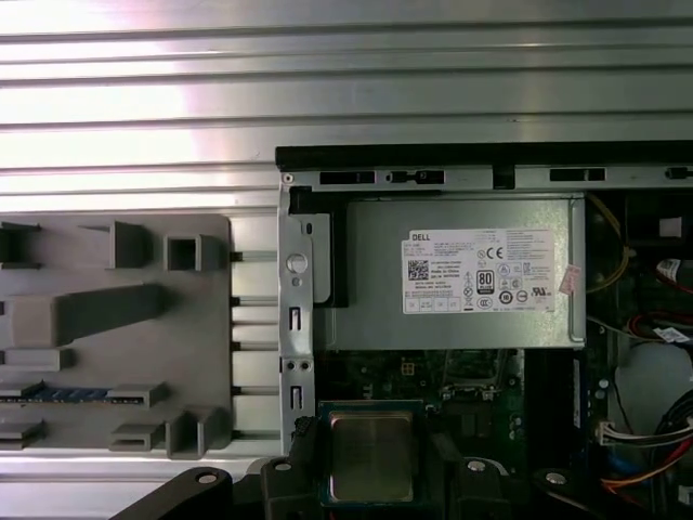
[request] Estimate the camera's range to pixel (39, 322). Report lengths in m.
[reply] 0.237 m
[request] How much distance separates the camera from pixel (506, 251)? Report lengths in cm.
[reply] 21.8 cm
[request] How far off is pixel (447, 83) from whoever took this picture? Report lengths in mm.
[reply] 374 mm
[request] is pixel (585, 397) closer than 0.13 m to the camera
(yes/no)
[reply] no
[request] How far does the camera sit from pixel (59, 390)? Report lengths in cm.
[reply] 37.4 cm
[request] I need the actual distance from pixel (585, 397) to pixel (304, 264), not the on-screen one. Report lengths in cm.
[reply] 25.8 cm
